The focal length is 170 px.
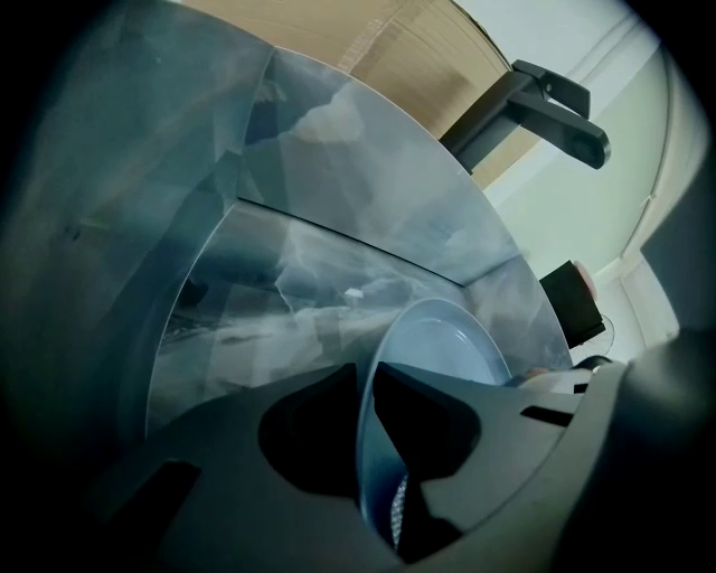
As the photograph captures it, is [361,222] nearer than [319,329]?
No

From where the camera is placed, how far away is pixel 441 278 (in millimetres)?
276

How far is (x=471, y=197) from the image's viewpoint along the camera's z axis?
0.148 metres

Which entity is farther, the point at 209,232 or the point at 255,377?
the point at 209,232

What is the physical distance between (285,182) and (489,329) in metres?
0.380

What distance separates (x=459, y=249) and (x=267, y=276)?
23.3 centimetres

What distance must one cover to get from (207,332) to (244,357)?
0.083 ft

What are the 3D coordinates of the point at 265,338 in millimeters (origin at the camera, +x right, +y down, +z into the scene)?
(-57, 34, 91)

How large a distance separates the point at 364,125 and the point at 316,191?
0.222 feet

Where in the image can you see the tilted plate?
[448,348]

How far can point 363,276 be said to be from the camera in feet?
0.556

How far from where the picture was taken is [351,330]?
0.129m

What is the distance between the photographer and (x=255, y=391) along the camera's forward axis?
82 mm

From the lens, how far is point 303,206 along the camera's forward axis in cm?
14.9

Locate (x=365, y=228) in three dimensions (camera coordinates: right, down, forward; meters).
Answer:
(0.005, -0.059, 0.180)

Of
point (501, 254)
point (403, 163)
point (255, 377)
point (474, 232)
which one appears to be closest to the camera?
point (255, 377)

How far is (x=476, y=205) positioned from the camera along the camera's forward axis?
156 mm

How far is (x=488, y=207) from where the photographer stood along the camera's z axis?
0.158 metres
